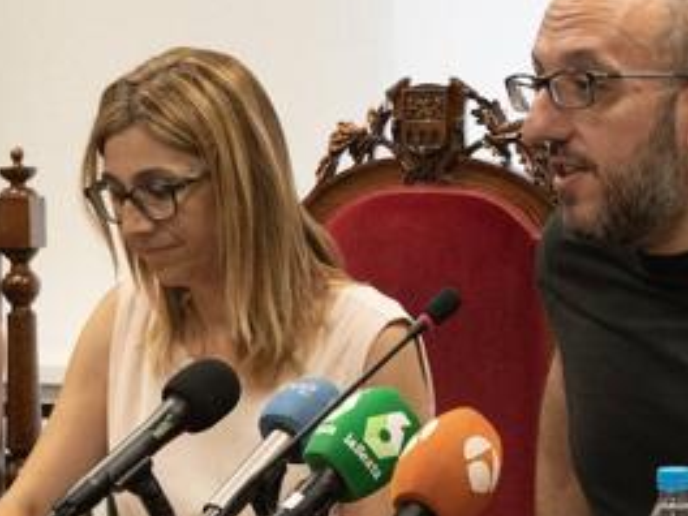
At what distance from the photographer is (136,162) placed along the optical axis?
9.67 ft

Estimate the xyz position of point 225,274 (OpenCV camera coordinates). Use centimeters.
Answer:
(-15, 2, 300)

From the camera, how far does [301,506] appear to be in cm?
218

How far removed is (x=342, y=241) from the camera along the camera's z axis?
11.5 feet

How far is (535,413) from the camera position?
3.41 meters

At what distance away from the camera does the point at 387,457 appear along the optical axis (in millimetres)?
2192

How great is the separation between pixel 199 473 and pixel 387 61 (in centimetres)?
194

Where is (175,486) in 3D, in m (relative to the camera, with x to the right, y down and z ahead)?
(-0.21, 0.29, 3.01)

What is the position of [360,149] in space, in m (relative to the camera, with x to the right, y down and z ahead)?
(0.02, -0.16, 3.57)

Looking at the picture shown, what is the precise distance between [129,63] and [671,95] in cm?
233

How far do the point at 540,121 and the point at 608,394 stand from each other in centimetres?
35

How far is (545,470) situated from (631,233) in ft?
1.33

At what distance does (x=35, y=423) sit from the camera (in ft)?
12.7

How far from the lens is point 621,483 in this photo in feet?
9.60

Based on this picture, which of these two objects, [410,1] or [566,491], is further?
[410,1]

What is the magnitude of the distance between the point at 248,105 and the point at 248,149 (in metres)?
0.06

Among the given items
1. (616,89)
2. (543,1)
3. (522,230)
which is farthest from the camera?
(543,1)

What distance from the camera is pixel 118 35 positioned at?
5.02 m

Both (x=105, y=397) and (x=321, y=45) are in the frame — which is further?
(x=321, y=45)

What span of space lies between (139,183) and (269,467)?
0.78 metres

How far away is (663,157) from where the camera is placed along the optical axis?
9.31 feet

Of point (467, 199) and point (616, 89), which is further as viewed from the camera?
point (467, 199)

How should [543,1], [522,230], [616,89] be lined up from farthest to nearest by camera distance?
1. [543,1]
2. [522,230]
3. [616,89]
